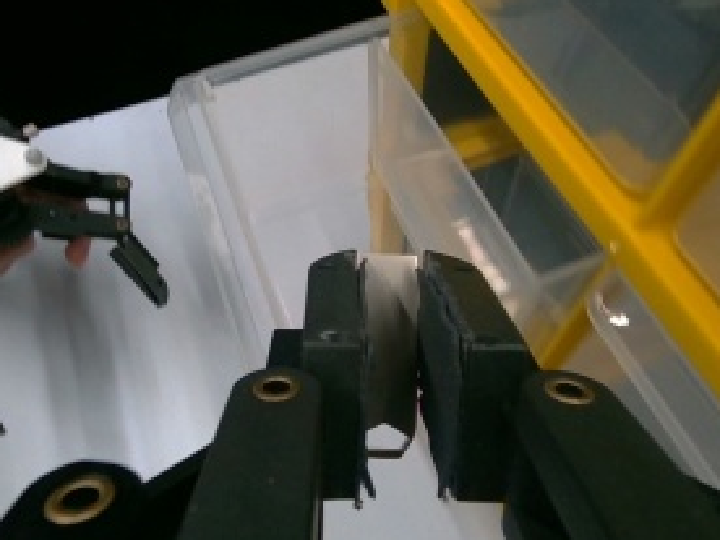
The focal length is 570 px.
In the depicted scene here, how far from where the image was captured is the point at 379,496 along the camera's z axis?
0.313 metres

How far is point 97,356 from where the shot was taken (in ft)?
1.165

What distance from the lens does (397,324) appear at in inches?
3.61

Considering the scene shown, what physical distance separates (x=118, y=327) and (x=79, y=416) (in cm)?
6.0

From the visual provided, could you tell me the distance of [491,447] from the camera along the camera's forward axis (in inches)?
2.81

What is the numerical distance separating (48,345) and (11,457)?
0.071m

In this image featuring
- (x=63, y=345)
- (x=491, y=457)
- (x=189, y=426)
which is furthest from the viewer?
(x=63, y=345)

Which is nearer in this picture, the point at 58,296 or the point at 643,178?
the point at 643,178

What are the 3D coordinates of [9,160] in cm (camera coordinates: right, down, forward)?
(-14.4, -4.5, 22.3)

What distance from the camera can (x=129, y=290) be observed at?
1.246 feet

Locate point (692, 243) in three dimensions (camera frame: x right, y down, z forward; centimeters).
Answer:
(7.3, -0.6, 12.7)

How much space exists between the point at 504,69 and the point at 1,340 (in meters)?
0.354

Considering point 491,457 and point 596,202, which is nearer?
point 491,457

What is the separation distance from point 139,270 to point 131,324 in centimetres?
9.0

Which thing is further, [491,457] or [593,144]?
[593,144]

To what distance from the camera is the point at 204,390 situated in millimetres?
344

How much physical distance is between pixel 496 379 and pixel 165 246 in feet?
1.196

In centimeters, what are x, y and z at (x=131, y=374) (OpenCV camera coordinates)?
(-14.3, 6.5, 34.8)

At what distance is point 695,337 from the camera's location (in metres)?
0.124

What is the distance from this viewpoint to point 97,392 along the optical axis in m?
0.342

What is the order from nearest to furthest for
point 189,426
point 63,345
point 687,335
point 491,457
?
point 491,457 → point 687,335 → point 189,426 → point 63,345

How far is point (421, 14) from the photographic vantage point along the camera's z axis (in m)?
0.197
